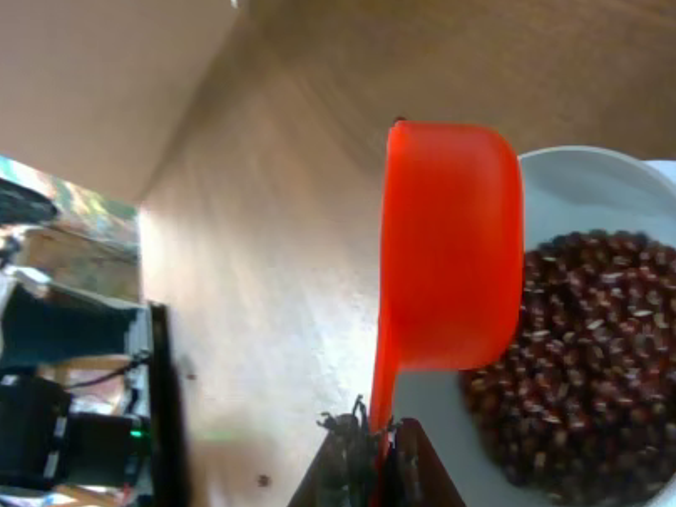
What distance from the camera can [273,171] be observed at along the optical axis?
556 millimetres

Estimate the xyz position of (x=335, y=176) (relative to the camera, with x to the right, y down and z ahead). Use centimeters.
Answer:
(-0.1, -6.4, 45.1)

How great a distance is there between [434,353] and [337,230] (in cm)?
32.5

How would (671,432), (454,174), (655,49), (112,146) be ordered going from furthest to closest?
(112,146)
(655,49)
(671,432)
(454,174)

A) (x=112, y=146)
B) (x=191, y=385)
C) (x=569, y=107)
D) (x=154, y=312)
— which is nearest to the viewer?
(x=569, y=107)

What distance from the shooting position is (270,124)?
0.605 metres

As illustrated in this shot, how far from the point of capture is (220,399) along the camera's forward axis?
1.615 feet

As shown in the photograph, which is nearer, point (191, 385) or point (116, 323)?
point (191, 385)

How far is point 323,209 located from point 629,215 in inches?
11.78

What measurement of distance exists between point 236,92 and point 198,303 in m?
0.300

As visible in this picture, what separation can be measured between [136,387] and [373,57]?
41.2 centimetres

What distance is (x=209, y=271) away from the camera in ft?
1.988

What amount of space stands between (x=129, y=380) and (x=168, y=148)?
0.448 m

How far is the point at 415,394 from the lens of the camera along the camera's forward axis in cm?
20.0

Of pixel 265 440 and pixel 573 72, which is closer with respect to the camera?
pixel 573 72

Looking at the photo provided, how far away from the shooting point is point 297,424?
384 millimetres

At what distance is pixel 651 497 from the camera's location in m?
0.146

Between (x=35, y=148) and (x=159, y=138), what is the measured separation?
183mm

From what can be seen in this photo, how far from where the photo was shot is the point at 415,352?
3.93 inches

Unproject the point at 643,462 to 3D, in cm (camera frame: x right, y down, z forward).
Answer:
(9.0, 6.2, 15.2)

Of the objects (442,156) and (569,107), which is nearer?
(442,156)

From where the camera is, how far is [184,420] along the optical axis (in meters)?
0.535

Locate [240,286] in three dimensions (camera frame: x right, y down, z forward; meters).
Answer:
(-0.092, 0.032, 0.531)
